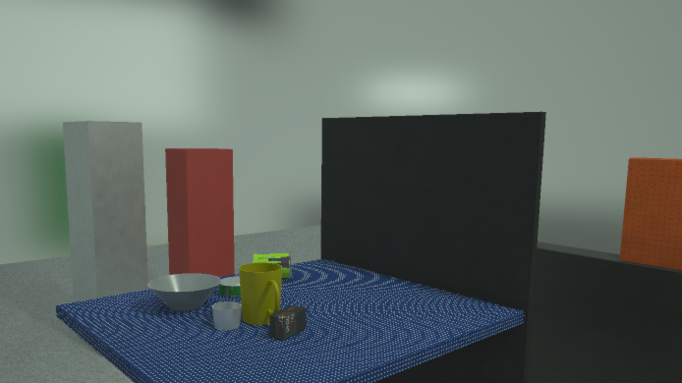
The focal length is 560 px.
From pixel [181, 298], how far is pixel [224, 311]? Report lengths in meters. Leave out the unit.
0.15
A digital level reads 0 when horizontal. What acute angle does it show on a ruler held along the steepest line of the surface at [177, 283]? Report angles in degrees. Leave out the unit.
51
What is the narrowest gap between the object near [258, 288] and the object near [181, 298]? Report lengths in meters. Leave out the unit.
0.08
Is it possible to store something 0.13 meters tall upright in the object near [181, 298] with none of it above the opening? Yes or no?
No
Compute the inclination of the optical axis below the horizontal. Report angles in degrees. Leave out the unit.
5
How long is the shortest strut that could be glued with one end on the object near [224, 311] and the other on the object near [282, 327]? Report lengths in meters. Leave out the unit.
0.09
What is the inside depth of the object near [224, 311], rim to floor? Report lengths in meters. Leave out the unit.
0.04
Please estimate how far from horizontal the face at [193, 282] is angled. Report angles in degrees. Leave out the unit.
51
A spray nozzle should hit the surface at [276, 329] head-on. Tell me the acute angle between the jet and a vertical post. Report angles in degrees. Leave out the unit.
90
